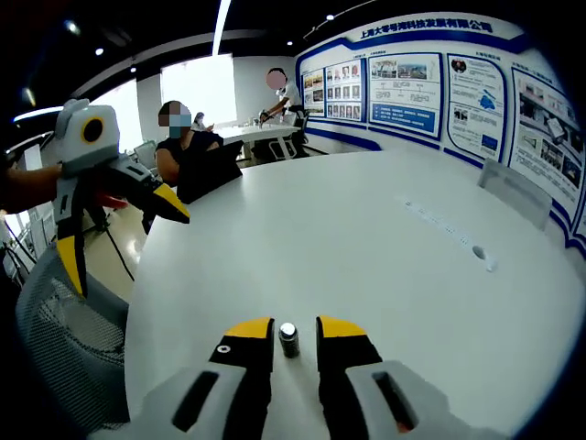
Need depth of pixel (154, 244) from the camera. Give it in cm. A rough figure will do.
32 cm

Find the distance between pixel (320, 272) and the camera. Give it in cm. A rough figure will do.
25 cm

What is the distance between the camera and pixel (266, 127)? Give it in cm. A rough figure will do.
221 cm

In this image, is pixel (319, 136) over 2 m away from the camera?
Yes

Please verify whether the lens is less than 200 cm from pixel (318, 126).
No

